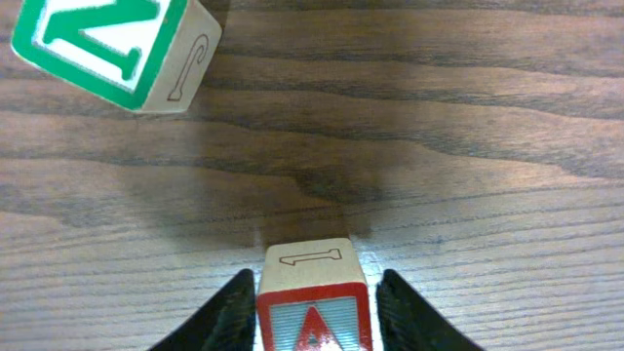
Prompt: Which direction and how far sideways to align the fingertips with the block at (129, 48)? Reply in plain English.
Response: Estimate: 39 millimetres to the left.

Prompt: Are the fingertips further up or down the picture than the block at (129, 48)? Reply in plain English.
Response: The fingertips are further down in the picture.

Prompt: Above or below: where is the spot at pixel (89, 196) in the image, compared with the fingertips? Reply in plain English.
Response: In the image, the spot at pixel (89, 196) is above the fingertips.

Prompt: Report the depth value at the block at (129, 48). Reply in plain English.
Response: It's about 68 millimetres away.

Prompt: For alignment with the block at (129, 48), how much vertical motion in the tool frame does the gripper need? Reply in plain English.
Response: Should be 67 millimetres up.

